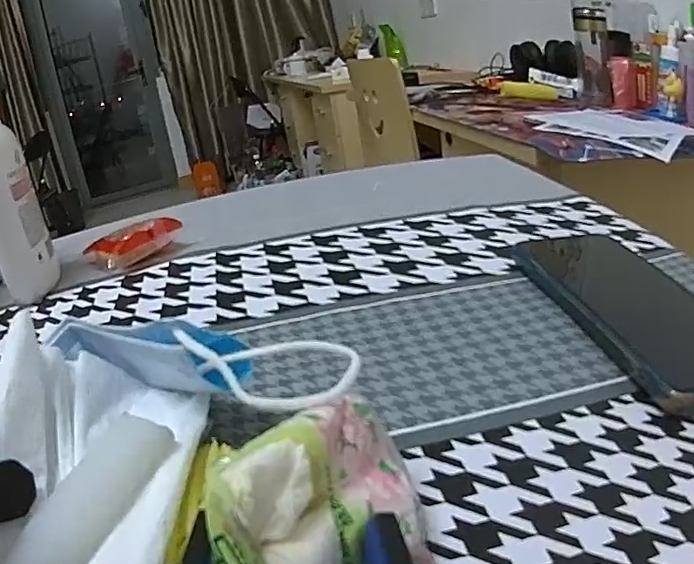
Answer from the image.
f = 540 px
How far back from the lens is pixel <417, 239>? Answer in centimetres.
around 36.9 centimetres
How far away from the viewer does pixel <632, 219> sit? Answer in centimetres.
around 69.4 centimetres
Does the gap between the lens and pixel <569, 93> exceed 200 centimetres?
nope
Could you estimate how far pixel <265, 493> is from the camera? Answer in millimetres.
around 101 millimetres
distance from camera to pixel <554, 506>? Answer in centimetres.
around 15.7 centimetres
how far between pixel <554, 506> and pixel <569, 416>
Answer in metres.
around 0.047 metres
